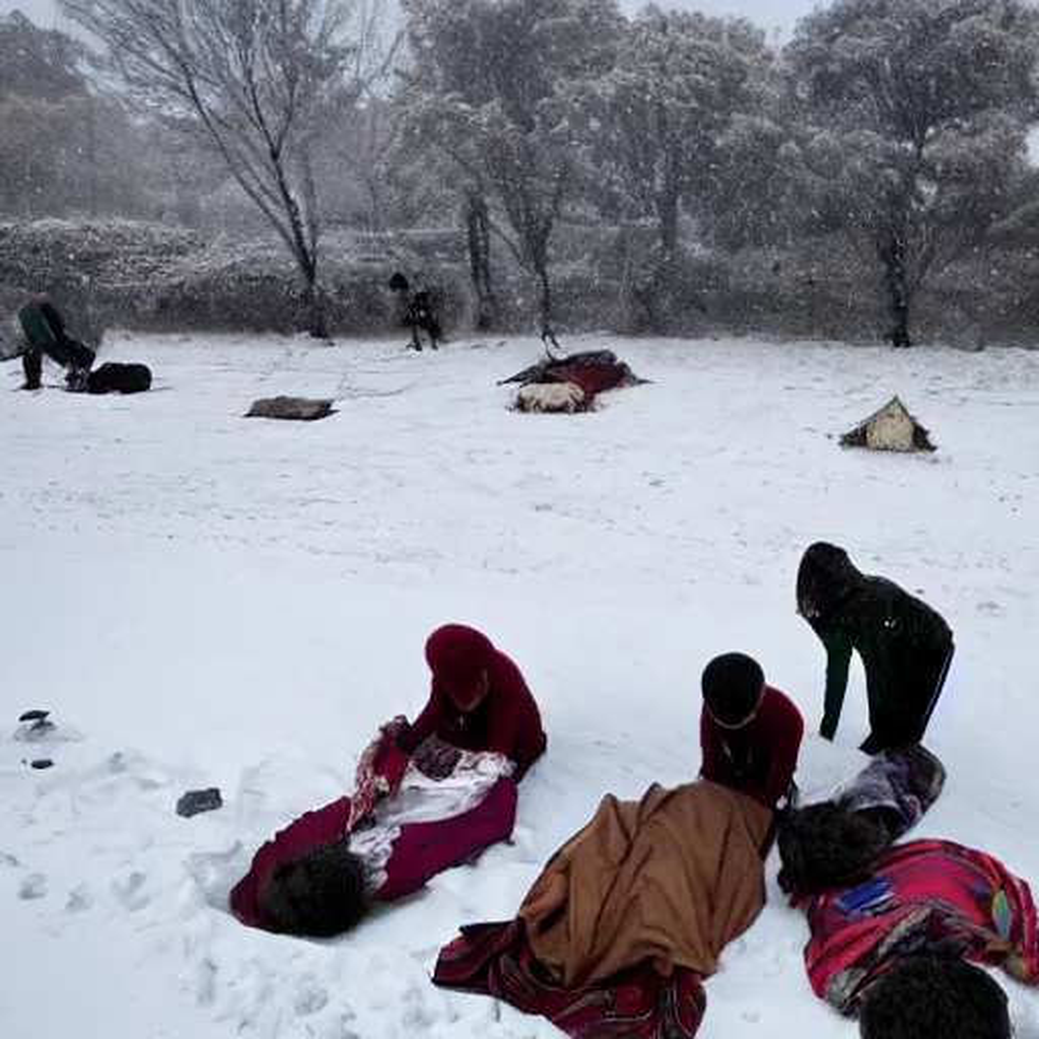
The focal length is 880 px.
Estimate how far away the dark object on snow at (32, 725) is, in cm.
425.8
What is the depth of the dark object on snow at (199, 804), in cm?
377.5
